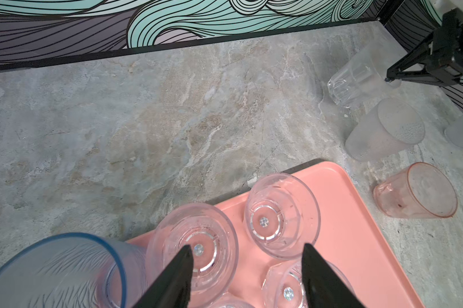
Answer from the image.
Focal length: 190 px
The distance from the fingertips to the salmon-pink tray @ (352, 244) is 27.3 centimeters.
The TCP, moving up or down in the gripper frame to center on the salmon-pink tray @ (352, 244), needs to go 17.8 centimeters down.
